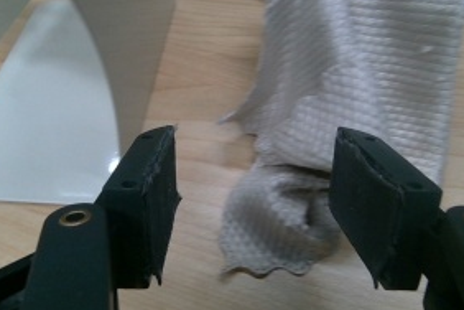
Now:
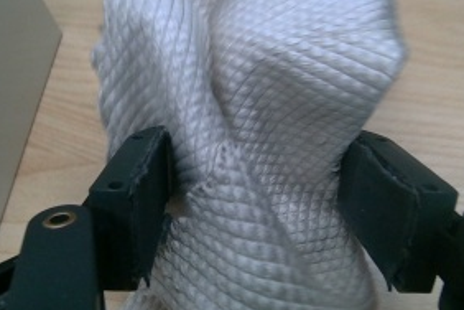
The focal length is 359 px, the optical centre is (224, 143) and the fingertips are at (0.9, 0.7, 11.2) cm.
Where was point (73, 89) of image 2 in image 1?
[188, 39]
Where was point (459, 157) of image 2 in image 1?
out of view
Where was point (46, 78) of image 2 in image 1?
[166, 32]
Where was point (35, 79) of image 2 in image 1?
[158, 32]
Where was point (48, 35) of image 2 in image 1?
[167, 3]
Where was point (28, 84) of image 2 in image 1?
[154, 35]
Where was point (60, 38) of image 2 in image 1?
[174, 6]
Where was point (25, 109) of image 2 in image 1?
[151, 52]
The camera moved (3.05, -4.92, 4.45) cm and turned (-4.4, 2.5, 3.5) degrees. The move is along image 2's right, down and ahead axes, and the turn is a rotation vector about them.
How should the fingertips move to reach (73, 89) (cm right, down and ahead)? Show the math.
In image 1: (188, 39)
Lens distortion: small
With the camera's turn undone = (188, 39) rotated by (4.4, -2.5, -3.5) degrees = (164, 11)
Parallax in x = 164 − 73 = 91 px
Pixels from centre = 164 − 224 = -60 px
Depth = (focal length × move right − pixels from centre × move ahead) / parallax = (359 × 3.05 − (-60) × 4.45) / 91 = (1094.95 − (-267)) / 91 = 1361.95 / 91 = 15.0 cm
Right of the camera = (x − centre x) × depth / focal length = (73 − 224) × 15.0 / 359 = -6.3 cm
Down from the camera = (y − centre y) × depth / focal length = (89 − 143) × 15.0 / 359 = -2.3 cm
From the fingertips = (right, down, depth) − fingertips = (-6.3, -2.3, 15.0) − (0.9, 0.7, 11.2) = (-7.2, -3.0, 3.8) cm
Between the fingers? no
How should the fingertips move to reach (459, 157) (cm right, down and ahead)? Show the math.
In image 1: out of view, so can't triangulate
Depth ≈ 12.5 cm
Right of the camera = (x − centre x) × depth / focal length = (459 − 224) × 12.5 / 359 = 8.2 cm
Down from the camera = (y − centre y) × depth / focal length = (157 − 143) × 12.5 / 359 = 0.5 cm
From the fingertips = (right, down, depth) − fingertips = (8.2, 0.5, 12.5) − (0.9, 0.7, 11.2) = (7.3, -0.2, 1.3) cm
Between the fingers? no
